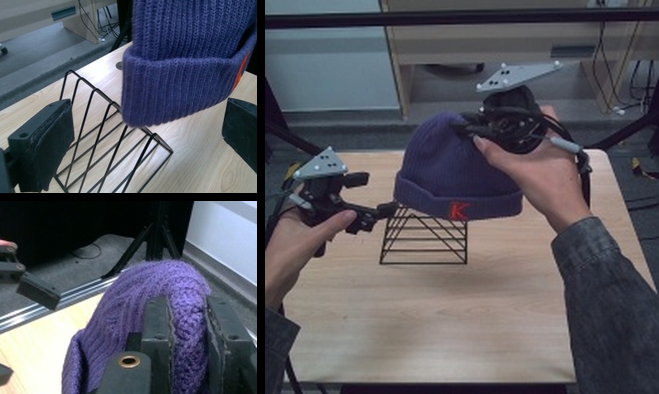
Need depth of point (91,248) from the camera. (in cm)
about 192.6 centimetres

How much distance lies between the beanie @ (173,306) and point (227,248), point to point, in cm?
about 163.6 centimetres

Give the 3D distance separating point (91,248) and point (212,245). (in cm)
about 81.5 centimetres

